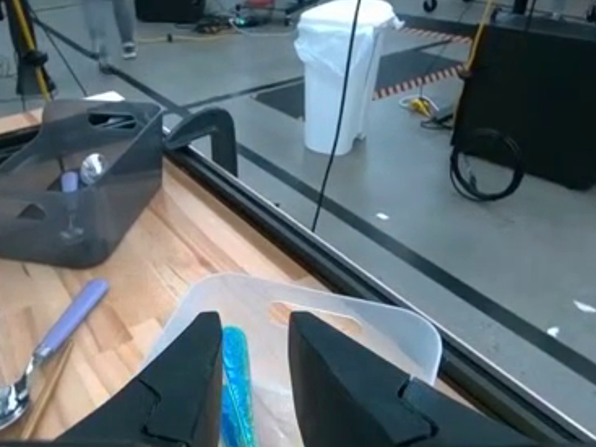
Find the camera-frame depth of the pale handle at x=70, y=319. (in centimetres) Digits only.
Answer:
37.9
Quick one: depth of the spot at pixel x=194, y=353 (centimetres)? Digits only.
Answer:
8.2
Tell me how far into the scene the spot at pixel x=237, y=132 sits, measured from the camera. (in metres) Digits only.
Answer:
2.613
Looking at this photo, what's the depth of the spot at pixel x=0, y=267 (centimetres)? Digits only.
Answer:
43.7
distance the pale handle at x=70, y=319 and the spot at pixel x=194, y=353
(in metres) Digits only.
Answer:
0.340
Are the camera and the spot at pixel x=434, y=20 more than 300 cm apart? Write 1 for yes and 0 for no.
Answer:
1
